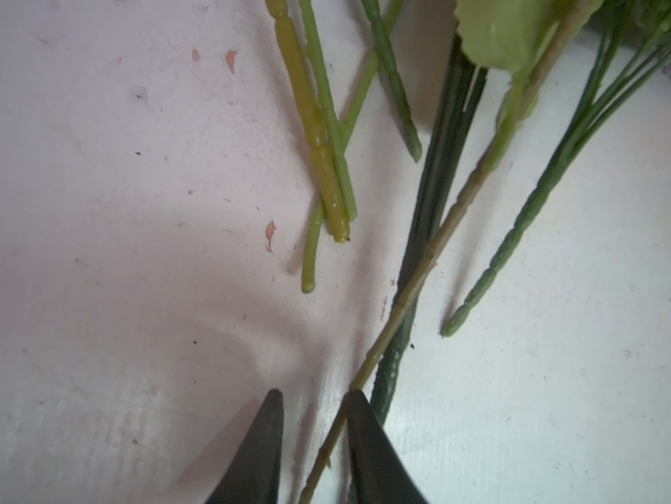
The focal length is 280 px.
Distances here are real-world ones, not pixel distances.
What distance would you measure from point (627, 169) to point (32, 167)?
292 mm

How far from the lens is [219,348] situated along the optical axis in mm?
99

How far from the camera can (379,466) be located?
0.211 ft

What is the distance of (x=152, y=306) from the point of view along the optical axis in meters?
0.09

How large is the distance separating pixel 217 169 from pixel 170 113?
0.02 m

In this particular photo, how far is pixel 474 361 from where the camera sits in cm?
14.0

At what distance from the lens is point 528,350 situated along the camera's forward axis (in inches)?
5.97

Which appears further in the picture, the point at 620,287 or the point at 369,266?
the point at 620,287

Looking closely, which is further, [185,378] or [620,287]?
[620,287]

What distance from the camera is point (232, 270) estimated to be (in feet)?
0.33

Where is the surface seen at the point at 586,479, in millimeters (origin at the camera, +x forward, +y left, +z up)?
(163, -134, -114)

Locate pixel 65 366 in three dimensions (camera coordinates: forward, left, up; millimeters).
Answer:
(83, 86, -34)

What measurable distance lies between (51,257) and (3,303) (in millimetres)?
17

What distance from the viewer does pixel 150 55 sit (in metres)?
0.09

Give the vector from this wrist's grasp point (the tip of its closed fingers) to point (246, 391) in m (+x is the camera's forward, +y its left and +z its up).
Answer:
(0.008, 0.025, 0.002)

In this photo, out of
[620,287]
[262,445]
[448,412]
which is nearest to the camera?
[262,445]

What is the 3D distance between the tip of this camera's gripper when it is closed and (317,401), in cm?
1.8

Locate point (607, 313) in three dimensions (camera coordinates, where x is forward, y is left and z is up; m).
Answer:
(0.174, -0.155, -0.033)

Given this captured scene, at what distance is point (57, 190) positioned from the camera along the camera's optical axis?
83mm

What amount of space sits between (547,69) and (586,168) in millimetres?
119

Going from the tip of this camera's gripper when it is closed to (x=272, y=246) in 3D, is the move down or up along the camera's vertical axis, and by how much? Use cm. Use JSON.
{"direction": "up", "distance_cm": 5.1}

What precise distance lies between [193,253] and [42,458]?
7.2cm

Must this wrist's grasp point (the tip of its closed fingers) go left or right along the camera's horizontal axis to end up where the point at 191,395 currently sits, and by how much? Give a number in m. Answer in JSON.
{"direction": "left", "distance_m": 0.043}

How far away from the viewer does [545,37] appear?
8.5 cm

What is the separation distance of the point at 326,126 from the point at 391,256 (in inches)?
2.25

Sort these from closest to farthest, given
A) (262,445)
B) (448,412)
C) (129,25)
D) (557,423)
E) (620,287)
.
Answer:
(262,445) < (129,25) < (448,412) < (557,423) < (620,287)

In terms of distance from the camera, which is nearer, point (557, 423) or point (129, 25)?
point (129, 25)
